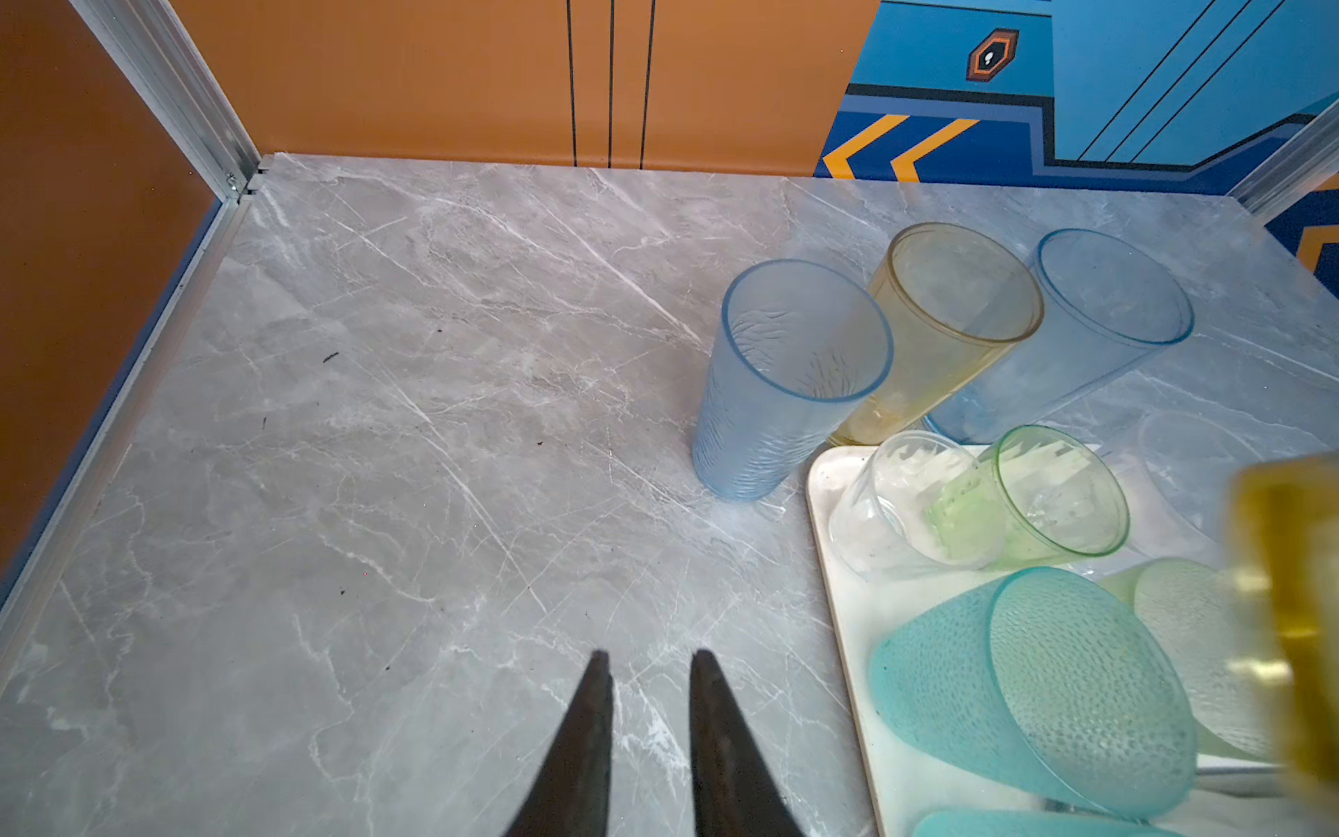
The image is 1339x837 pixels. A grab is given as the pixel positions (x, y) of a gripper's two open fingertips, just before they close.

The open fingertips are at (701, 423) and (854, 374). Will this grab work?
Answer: No

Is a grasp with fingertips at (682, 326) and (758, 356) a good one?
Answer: Yes

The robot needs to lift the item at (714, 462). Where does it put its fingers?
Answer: [[696, 369], [868, 425]]

